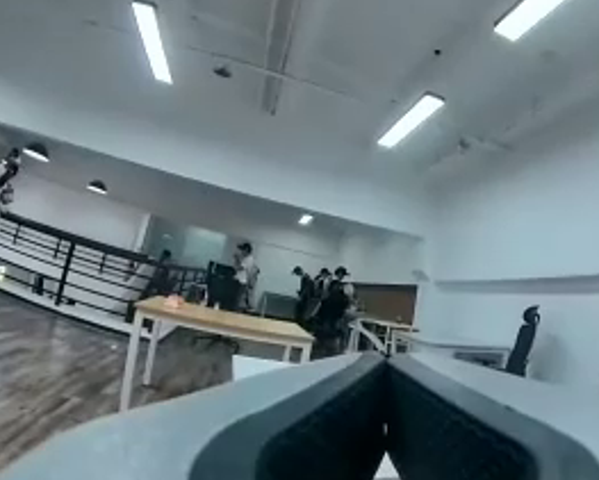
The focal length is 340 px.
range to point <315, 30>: 290.0 centimeters
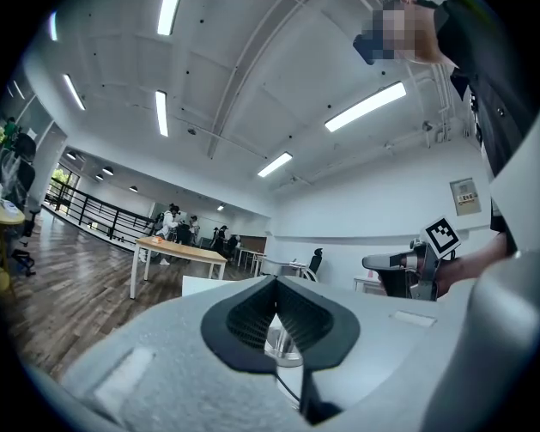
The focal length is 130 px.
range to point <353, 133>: 195.0 centimeters
